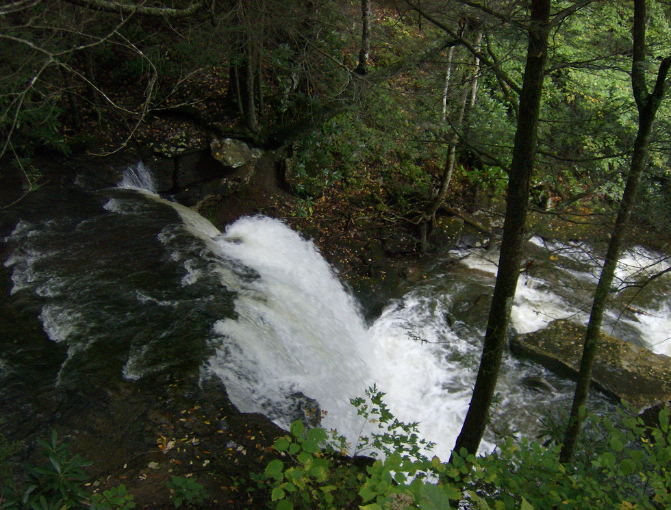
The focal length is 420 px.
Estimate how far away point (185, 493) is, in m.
2.875
